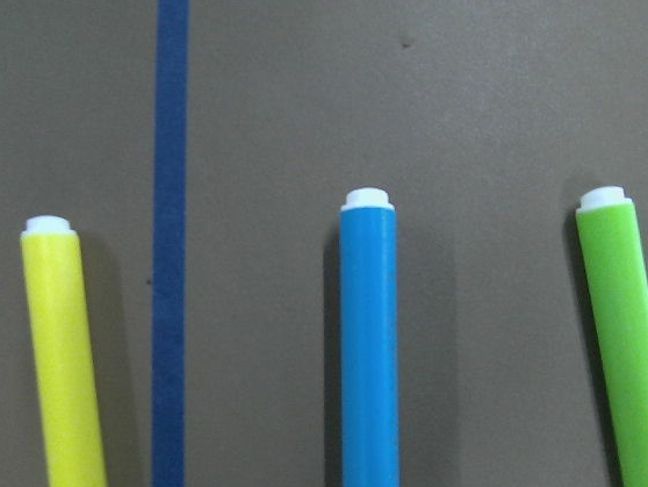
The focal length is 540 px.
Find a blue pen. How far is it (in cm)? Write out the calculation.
Pixel: (368, 215)
Endpoints: (342, 372), (396, 371)
Size in the image = √((396 − 342)² + (372 − 371)²) = 54 px
Physical size ≈ 1.4 cm
Distance = focal length × physical size ÷ size in the image = 540 × 1.4 ÷ 54 = 14.0 cm
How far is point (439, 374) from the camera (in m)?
0.163
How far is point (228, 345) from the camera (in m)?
0.164
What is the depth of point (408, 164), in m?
0.167
